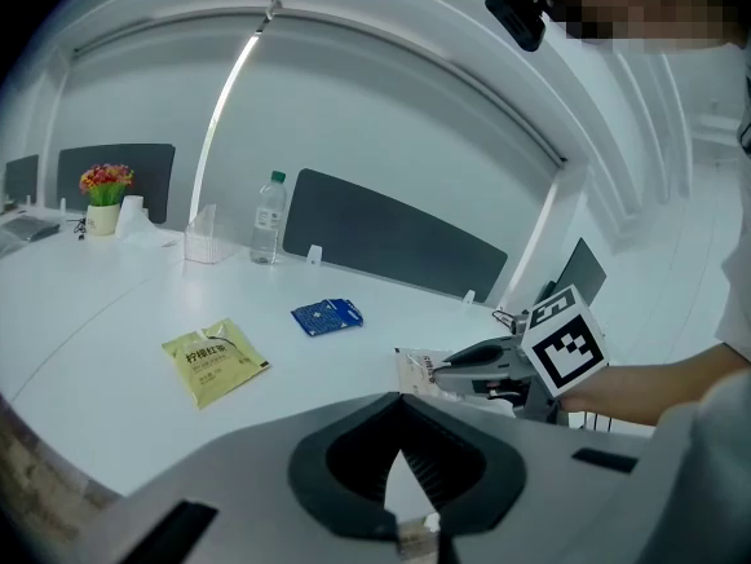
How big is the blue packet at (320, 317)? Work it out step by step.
True span ≈ 10.4 cm
Edge pixels: (298, 322), (357, 310)
Span in pixels = √((357 - 298)² + (322 - 310)²) = 60 px
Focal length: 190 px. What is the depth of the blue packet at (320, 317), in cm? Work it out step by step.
Distance from the camera = focal length · true span / span in pixels = 190 · 10.4 / 60 = 32.9 cm
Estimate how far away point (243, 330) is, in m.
0.222
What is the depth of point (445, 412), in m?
0.080
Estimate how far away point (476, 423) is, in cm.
6.7
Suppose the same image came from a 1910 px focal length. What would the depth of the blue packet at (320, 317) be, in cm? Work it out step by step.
Distance from the camera = focal length · true span / span in pixels = 1910 · 10.4 / 60 = 331.1 cm
